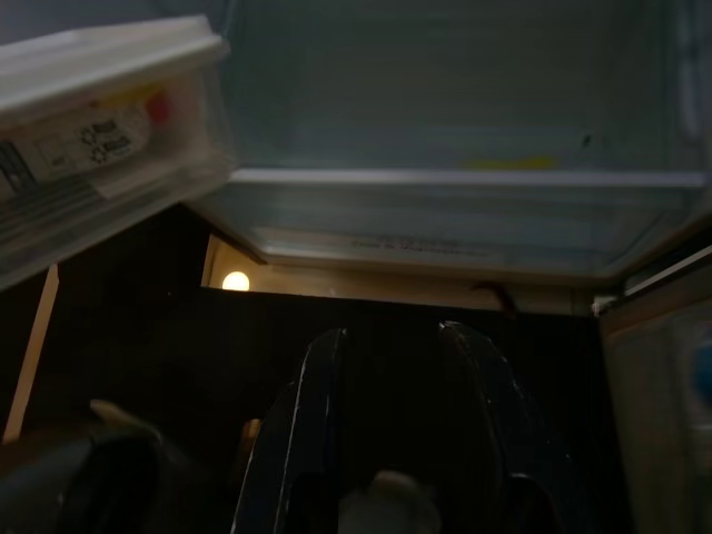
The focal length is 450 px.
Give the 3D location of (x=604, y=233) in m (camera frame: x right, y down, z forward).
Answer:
(0.248, -0.027, 0.449)

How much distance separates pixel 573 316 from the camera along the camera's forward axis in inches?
24.49

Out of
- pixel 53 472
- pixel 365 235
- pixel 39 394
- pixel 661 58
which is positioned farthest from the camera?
pixel 39 394

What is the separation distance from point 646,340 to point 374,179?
12.20 inches

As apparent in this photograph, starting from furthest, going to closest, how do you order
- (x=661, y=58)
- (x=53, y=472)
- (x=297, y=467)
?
1. (x=661, y=58)
2. (x=53, y=472)
3. (x=297, y=467)

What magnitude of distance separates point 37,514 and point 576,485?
365 mm

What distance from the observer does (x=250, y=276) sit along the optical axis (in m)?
0.754

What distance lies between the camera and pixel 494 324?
0.644 meters

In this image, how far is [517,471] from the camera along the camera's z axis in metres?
0.065

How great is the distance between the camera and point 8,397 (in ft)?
2.568

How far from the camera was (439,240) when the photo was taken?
1.742 ft

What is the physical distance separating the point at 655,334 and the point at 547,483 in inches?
17.30

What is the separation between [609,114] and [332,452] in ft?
1.975

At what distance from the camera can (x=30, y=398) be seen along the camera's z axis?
0.771 metres

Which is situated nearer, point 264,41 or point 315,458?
point 315,458

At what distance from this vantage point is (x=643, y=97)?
0.451 meters

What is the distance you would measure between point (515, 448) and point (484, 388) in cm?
1.3

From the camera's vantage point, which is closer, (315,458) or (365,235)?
(315,458)

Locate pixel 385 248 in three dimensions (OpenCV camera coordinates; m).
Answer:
(0.038, -0.015, 0.583)

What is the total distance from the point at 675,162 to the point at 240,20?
462mm

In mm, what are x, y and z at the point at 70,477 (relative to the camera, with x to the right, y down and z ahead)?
(-200, 153, 314)

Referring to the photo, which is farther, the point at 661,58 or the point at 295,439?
the point at 661,58

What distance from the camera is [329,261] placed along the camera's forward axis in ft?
2.182
